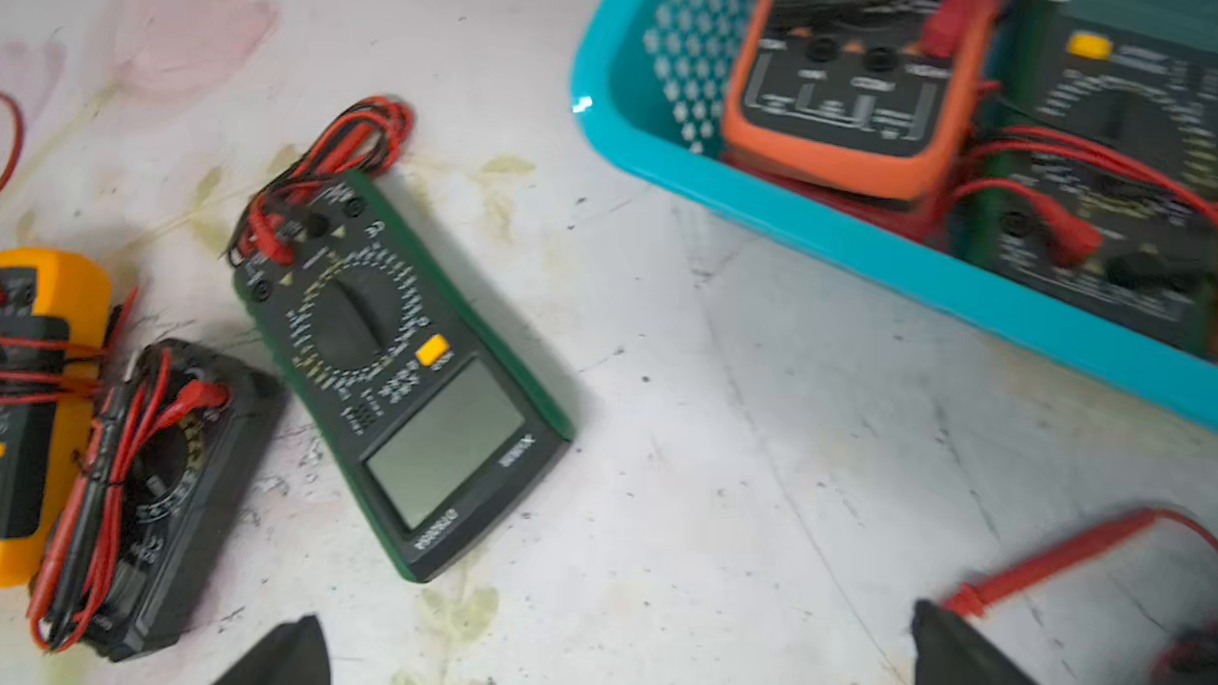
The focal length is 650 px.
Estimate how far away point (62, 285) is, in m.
0.302
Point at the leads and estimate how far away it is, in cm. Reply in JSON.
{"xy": [331, 139], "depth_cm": 33.8}
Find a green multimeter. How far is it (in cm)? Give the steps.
Location: (405, 369)
Edge pixels: (284, 254), (501, 516)
Apparent span = sqrt((501 - 284)^2 + (516 - 254)^2) = 340 px
True span ≈ 15.5 cm
Depth = focal length * true span / apparent span = 650 * 15.5 / 340 = 29.6 cm
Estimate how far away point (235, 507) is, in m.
0.296
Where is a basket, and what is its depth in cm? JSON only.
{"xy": [692, 175], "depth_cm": 19.5}
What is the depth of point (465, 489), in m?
0.259
